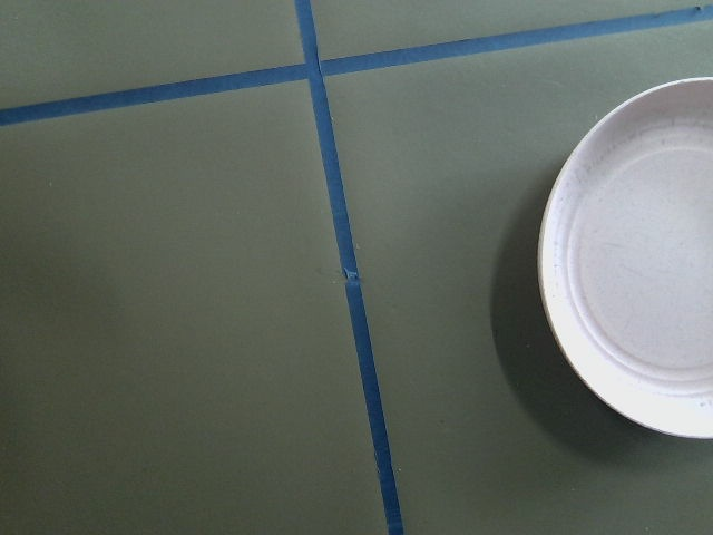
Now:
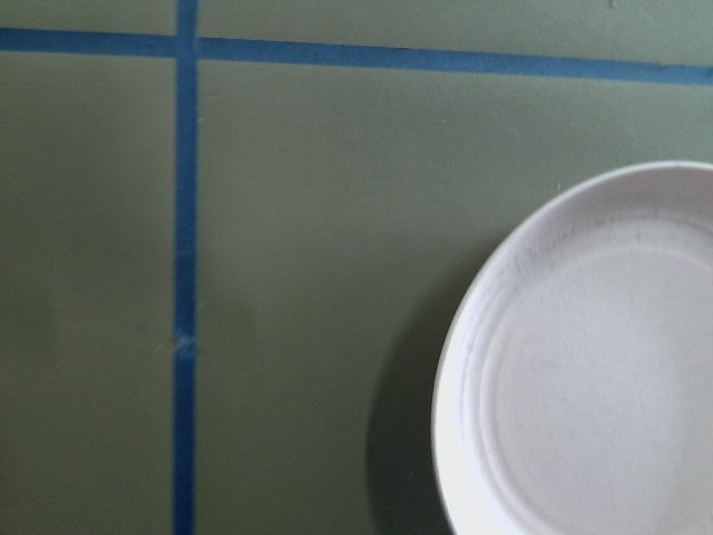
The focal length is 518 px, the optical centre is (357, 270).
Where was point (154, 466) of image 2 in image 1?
[344, 368]
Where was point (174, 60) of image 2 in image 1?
[307, 80]
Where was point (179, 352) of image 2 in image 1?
[348, 283]
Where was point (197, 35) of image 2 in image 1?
[320, 59]
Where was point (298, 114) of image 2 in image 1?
[399, 101]
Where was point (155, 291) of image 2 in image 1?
[323, 244]
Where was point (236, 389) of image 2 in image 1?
[391, 304]
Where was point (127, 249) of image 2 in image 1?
[300, 217]
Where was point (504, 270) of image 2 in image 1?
[569, 182]
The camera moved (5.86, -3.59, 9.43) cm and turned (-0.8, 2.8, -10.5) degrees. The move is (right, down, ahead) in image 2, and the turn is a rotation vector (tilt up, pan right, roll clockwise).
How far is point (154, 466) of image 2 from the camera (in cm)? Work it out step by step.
Match in image 1: (344, 368)
Lens distortion: small
With the camera's turn undone = (344, 368) rotated by (0.8, -2.8, 10.5) degrees = (302, 355)
Disparity in x = 302 - 154 = 148 px
Pixels from centre = 302 - 357 = -55 px
Depth = (focal length × move right - pixels from centre × move ahead) / disparity = (518 × 5.86 - (-55) × 9.43) / 148 = (3035.48 - (-518.65)) / 148 = 3554.13 / 148 = 24.0 cm
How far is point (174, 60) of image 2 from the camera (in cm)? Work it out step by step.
Match in image 1: (307, 80)
Lens distortion: small
With the camera's turn undone = (307, 80) rotated by (0.8, -2.8, 10.5) degrees = (318, 63)
Disparity in x = 318 - 174 = 144 px
Pixels from centre = 318 - 357 = -39 px
Depth = (focal length × move right - pixels from centre × move ahead) / disparity = (518 × 5.86 - (-39) × 9.43) / 144 = (3035.48 - (-367.77)) / 144 = 3403.25 / 144 = 23.6 cm
